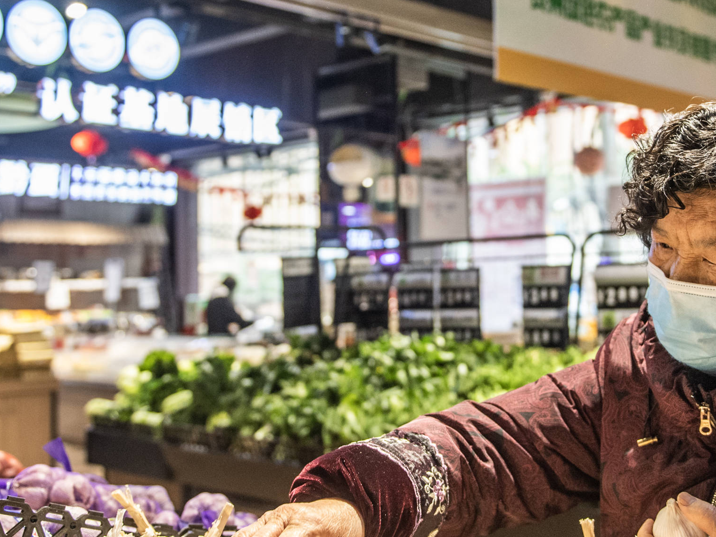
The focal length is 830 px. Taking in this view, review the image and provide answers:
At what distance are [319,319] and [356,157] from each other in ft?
8.37

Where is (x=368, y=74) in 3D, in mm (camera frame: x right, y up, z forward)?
(130, 1997, 8686)

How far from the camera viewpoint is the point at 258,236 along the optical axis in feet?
43.5

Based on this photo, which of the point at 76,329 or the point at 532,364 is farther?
the point at 76,329

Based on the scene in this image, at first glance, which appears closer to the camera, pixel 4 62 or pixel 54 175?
pixel 4 62

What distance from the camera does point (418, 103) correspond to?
10.8m

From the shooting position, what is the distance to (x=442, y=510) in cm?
142

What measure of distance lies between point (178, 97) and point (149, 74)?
1252 millimetres

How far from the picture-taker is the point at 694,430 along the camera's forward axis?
1306 mm

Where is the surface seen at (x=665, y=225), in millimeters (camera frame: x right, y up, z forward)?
(509, 71, 1324)

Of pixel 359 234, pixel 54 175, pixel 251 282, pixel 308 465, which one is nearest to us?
pixel 308 465

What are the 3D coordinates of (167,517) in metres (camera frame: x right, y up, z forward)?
(-0.36, -0.48, 1.68)

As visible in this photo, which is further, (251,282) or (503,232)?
(251,282)

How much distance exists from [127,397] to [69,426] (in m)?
4.26

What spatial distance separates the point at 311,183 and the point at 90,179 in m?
3.30

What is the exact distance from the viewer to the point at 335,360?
420 centimetres

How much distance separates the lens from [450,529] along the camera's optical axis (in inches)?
57.5

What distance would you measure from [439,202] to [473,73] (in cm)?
181

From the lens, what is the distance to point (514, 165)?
34.9 ft

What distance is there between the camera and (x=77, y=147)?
319 inches

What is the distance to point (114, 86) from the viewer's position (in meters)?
6.56

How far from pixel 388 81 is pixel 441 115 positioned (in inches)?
75.2

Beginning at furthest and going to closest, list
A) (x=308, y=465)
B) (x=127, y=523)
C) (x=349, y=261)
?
(x=349, y=261) → (x=127, y=523) → (x=308, y=465)
